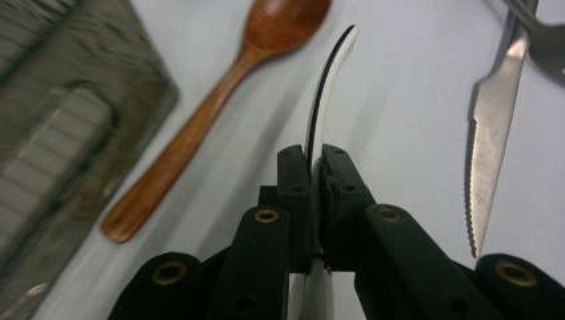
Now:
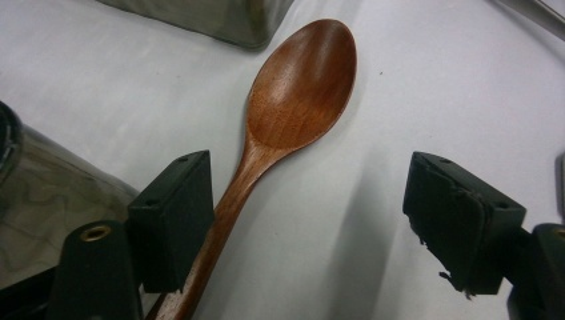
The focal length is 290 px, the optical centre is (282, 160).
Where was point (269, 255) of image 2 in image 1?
[254, 126]
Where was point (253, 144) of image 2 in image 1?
[249, 45]
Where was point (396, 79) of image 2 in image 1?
[366, 14]
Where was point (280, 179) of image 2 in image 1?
[267, 76]
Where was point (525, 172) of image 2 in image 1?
[451, 90]
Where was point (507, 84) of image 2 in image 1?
[450, 27]
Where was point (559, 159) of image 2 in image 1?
[476, 84]
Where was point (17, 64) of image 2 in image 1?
out of view
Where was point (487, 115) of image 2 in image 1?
[431, 47]
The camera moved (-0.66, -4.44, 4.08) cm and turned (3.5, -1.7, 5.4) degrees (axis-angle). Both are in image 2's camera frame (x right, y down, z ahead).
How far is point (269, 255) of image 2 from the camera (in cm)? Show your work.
Same point in image 1: (254, 126)
Lens distortion: small
Corrected for the turn = (254, 126) rotated by (-3.5, 1.7, -5.4) degrees = (261, 146)
Parallax in y = 146 - 255 = -109 px
Pixels from centre = 146 - 160 = -14 px
Depth = (focal length × move down - pixels from centre × move ahead) / parallax = (290 × (-4.44) - (-14) × 4.08) / (-109) = (-1287.6 - (-57.12)) / (-109) = -1230.48 / (-109) = 11.3 cm
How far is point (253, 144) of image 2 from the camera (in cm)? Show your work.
Same point in image 1: (249, 45)
Lens distortion: small
Corrected for the turn = (249, 45) rotated by (-3.5, 1.7, -5.4) degrees = (249, 68)
Parallax in y = 68 - 144 = -76 px
Pixels from centre = 68 - 160 = -92 px
Depth = (focal length × move down - pixels from centre × move ahead) / parallax = (290 × (-4.44) - (-92) × 4.08) / (-76) = (-1287.6 - (-375.36)) / (-76) = -912.24 / (-76) = 12.0 cm
